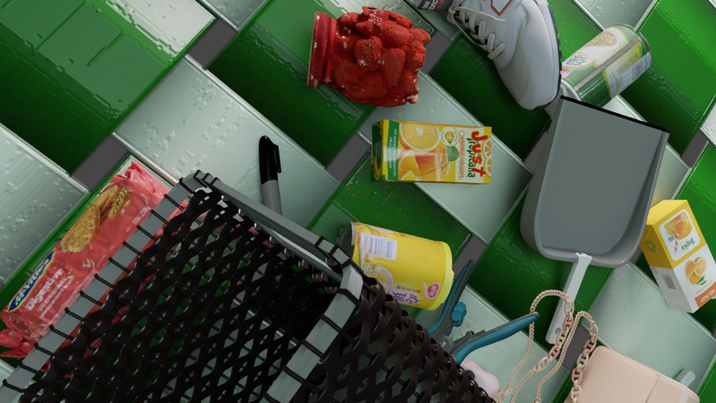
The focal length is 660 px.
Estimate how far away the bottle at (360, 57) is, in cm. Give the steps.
Edges: (309, 56), (425, 56)
Real size ~ 11.0 cm
Size in pixels = 425 - 309 = 116 px
Distance from the camera = focal length * real size / size in pixels = 660 * 11.0 / 116 = 62.6 cm
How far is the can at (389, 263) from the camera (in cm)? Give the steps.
Edges: (337, 243), (453, 270)
Real size ~ 11.3 cm
Size in pixels = sqrt((453 - 337)**2 + (270 - 243)**2) = 119 px
Distance from the camera = focal length * real size / size in pixels = 660 * 11.3 / 119 = 62.7 cm
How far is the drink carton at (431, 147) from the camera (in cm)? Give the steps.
Edges: (370, 150), (491, 154)
Real size ~ 12.2 cm
Size in pixels = sqrt((491 - 370)**2 + (154 - 150)**2) = 121 px
Distance from the camera = focal length * real size / size in pixels = 660 * 12.2 / 121 = 66.5 cm
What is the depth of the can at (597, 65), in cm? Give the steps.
Edges: (547, 111), (644, 36)
Real size ~ 13.6 cm
Size in pixels = sqrt((644 - 547)**2 + (111 - 36)**2) = 123 px
Distance from the camera = focal length * real size / size in pixels = 660 * 13.6 / 123 = 73.0 cm
